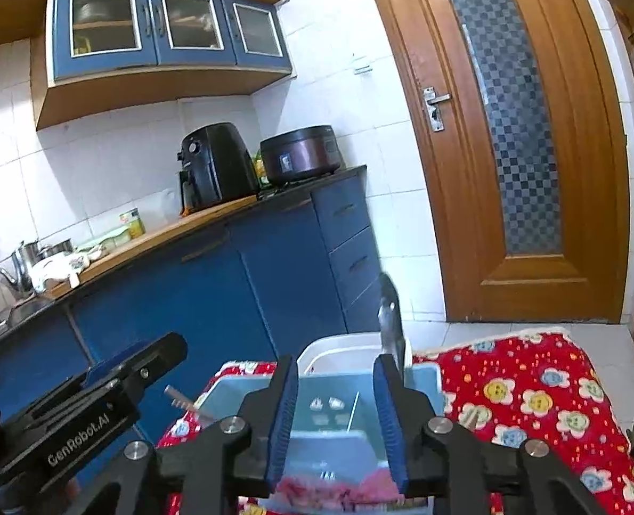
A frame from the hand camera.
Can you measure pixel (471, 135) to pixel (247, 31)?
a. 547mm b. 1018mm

b. 1018mm

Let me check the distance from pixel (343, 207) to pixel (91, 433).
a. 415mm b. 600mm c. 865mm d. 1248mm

d. 1248mm

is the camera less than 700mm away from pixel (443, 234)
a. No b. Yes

a. No

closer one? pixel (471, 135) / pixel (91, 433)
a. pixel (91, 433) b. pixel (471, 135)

a. pixel (91, 433)

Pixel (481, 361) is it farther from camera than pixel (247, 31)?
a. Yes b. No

b. No

